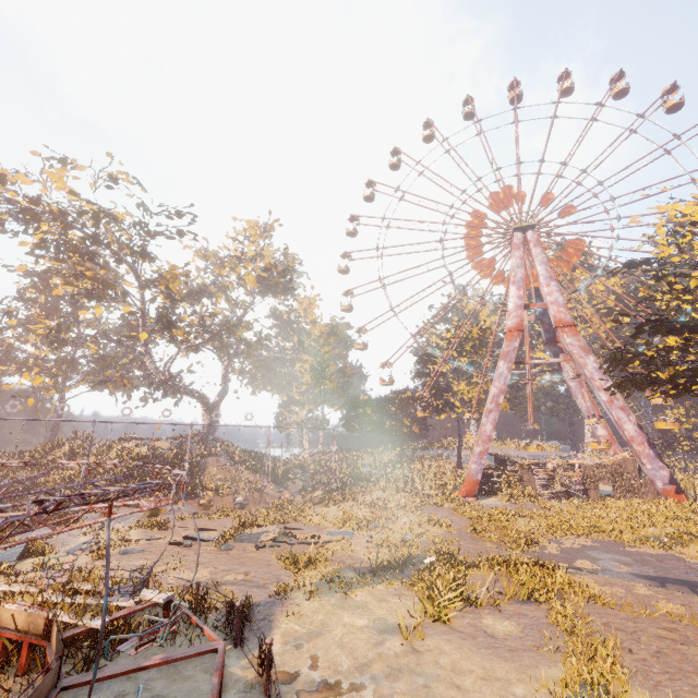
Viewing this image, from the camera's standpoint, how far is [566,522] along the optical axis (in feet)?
72.1

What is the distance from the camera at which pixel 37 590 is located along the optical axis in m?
9.34

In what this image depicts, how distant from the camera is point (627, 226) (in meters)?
36.6

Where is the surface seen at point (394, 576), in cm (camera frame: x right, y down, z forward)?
(165, 828, 1271)

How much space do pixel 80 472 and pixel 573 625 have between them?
34890mm

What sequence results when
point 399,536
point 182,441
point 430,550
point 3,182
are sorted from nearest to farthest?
1. point 430,550
2. point 399,536
3. point 3,182
4. point 182,441

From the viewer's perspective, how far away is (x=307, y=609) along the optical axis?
10.0 m

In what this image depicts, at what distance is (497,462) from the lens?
32875 millimetres

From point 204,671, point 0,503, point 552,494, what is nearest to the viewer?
point 204,671

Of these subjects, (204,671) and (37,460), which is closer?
(204,671)

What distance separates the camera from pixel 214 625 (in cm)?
922

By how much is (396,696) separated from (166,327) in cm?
3042

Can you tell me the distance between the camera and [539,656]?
317 inches

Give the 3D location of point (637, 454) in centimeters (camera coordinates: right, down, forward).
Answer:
(2281, 832, 2759)

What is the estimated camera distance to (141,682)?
278 inches

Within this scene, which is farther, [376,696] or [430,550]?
[430,550]

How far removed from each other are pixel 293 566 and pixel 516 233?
122 ft

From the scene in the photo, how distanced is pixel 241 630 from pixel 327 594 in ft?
11.1

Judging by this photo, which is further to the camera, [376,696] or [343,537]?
[343,537]

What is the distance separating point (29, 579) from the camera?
10609mm

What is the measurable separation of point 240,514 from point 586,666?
21.6 metres

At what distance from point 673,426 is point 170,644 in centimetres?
3870

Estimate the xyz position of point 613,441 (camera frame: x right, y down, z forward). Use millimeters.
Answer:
(26050, 9077, 34375)
